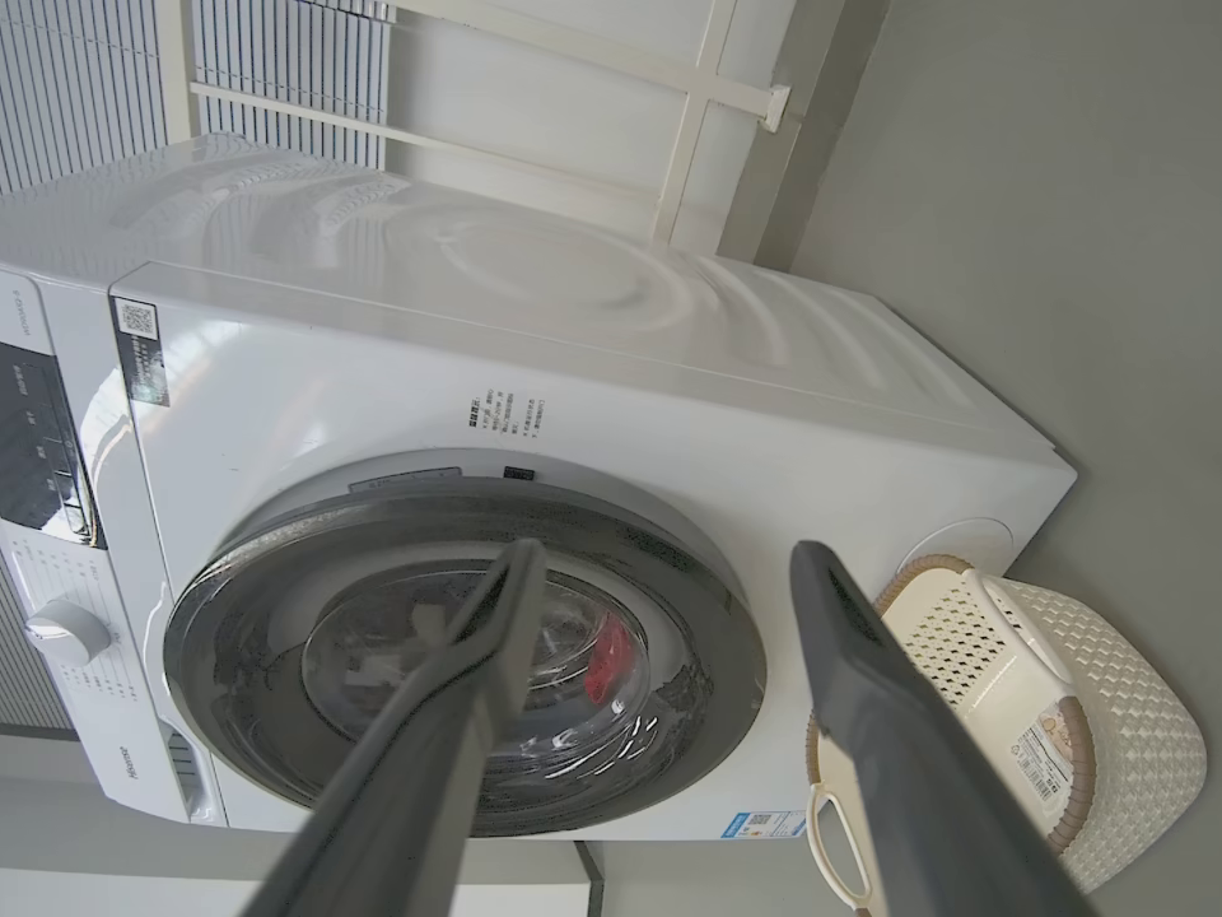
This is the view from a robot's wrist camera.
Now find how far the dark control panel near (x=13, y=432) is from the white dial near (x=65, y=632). 0.171 metres.
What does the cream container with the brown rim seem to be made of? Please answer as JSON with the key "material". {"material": "plastic"}
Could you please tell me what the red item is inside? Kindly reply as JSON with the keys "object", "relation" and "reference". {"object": "red item", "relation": "in", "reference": "washing machine"}
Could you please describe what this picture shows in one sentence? A sideways view shows a white front-loading washing machine with a red item behind its round door, a cream laundry basket on the grey floor beside it, and two dark gripper fingers in the foreground.
